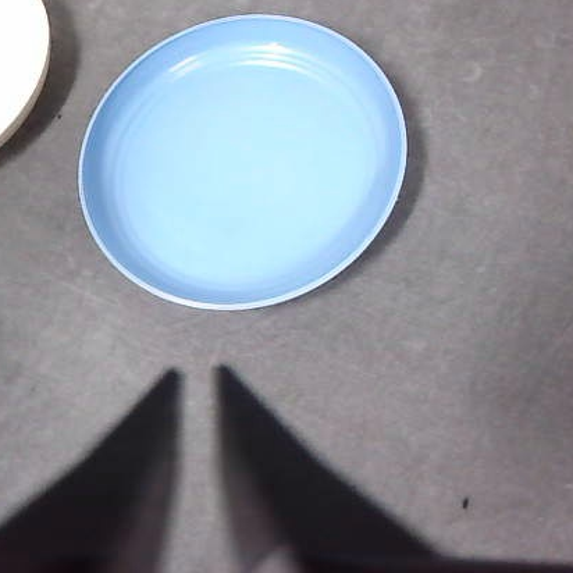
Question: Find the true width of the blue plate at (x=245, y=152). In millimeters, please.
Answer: That'd be about 198 millimeters.

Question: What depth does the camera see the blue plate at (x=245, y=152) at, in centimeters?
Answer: Maybe 40.1 centimeters.

